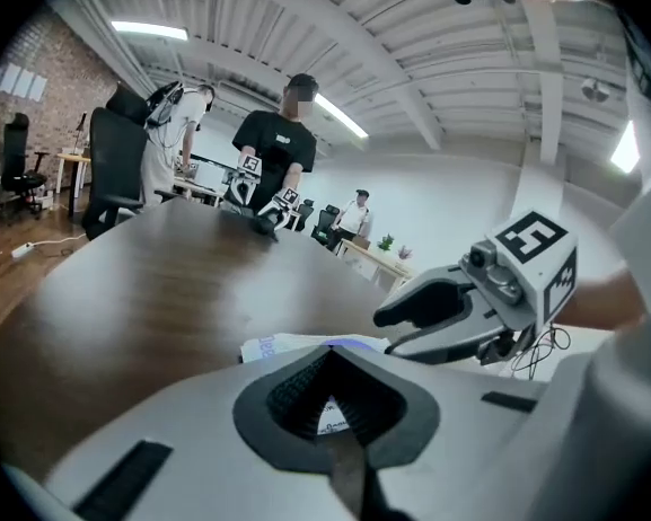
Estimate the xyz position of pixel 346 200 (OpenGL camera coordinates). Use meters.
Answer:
(0.483, 1.369, -3.706)

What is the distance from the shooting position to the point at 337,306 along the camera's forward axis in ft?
1.23

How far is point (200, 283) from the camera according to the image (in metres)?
0.24

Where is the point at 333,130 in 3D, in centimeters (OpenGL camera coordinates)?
(17.9, 312.5, -348.8)

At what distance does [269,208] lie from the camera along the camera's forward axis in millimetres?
680

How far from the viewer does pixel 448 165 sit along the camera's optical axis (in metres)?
2.04

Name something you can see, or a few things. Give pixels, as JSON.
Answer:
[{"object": "pack", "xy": [293, 346]}]

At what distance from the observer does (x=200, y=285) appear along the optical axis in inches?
9.07

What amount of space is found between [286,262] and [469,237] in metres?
2.42

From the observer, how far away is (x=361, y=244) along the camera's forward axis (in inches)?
83.92

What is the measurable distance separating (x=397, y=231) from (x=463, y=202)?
1.10m

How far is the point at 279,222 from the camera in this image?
73.0cm

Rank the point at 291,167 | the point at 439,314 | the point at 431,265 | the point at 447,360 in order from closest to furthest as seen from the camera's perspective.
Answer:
the point at 447,360 → the point at 439,314 → the point at 291,167 → the point at 431,265

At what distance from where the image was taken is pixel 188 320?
0.539 feet

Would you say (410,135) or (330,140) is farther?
(330,140)

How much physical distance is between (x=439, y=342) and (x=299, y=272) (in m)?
0.40

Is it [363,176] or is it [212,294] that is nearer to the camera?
[212,294]

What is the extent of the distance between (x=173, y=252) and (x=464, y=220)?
2.75 meters
